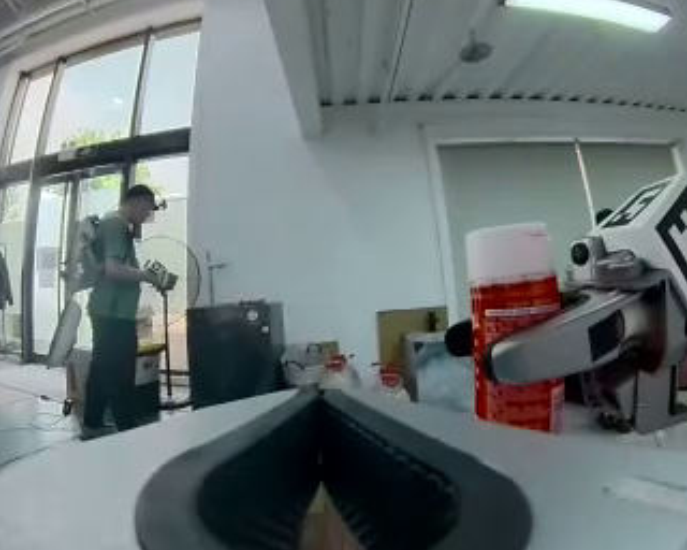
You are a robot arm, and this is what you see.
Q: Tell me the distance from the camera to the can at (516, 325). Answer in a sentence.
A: The distance between the lens and the can at (516, 325) is 0.6 feet.
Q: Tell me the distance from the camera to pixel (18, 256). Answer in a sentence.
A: The distance between the lens and pixel (18, 256) is 10.0 feet.
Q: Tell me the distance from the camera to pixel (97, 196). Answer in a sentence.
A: The distance between the lens and pixel (97, 196) is 10.2 feet.
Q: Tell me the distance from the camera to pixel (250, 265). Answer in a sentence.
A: The distance between the lens and pixel (250, 265) is 9.5 feet.
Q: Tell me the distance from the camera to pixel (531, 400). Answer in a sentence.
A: The distance between the lens and pixel (531, 400) is 0.5 feet.
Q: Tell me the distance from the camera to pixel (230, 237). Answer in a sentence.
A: The distance between the lens and pixel (230, 237) is 9.5 feet.
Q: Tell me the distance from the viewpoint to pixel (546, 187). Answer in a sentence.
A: In this image, the depth of pixel (546, 187) is roughly 10.1 feet.
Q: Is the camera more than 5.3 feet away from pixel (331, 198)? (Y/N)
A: Y
